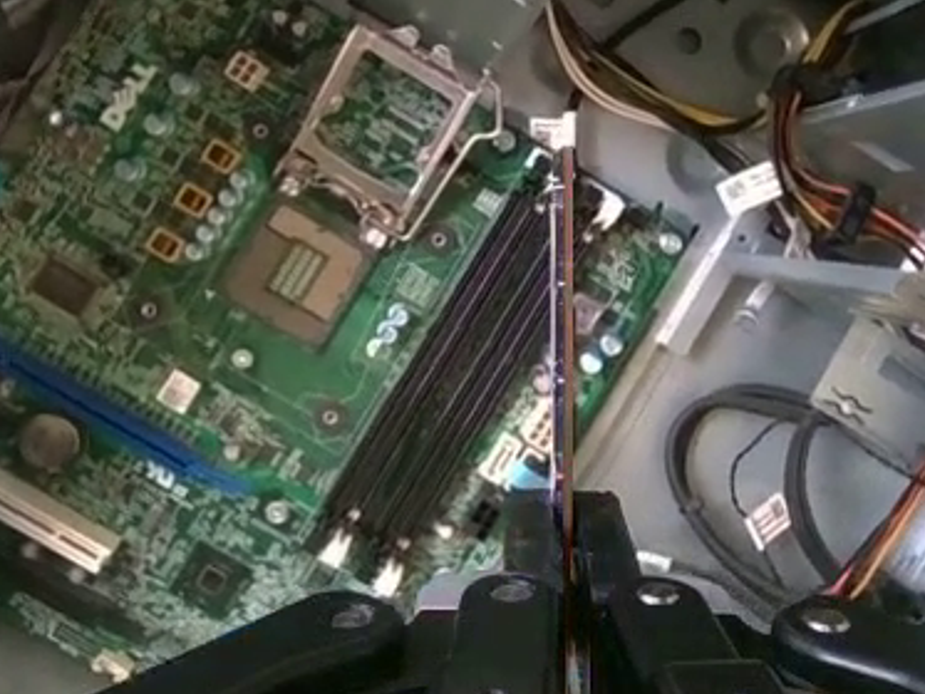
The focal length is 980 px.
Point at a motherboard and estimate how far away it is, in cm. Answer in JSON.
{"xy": [204, 370], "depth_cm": 34.9}
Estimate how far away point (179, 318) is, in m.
0.348
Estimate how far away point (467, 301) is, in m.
0.351
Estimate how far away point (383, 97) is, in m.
0.353
